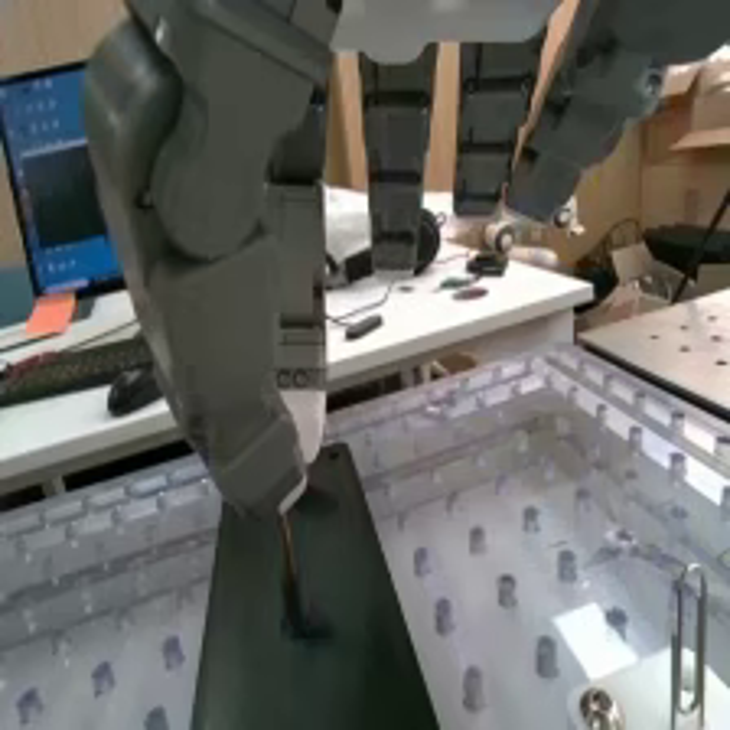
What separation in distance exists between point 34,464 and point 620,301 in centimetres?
210.5

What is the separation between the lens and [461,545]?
0.183m

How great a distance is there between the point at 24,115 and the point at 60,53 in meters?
1.718

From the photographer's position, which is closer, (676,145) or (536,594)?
(536,594)

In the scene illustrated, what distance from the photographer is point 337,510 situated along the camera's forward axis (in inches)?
7.96

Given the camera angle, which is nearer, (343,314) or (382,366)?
(382,366)

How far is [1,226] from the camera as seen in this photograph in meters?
2.211

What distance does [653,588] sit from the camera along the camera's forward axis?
0.492 ft

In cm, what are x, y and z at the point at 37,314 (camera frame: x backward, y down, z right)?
(-83.0, -6.9, -62.3)

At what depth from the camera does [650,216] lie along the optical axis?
275.8cm

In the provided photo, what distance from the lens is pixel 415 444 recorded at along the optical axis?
25.4 cm

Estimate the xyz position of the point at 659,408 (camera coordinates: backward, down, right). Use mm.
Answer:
(-236, 18, 155)

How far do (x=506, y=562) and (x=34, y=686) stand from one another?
181mm

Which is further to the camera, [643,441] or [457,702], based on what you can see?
[643,441]

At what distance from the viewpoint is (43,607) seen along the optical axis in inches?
7.81

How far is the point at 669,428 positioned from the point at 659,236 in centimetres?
233.9

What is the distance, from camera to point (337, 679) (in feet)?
0.439

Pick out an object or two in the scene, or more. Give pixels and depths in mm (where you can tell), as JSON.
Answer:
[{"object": "black plate", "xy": [350, 604], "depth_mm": 156}, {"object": "side desk", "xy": [474, 317], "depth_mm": 626}, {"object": "metal handle", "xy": [689, 637]}]
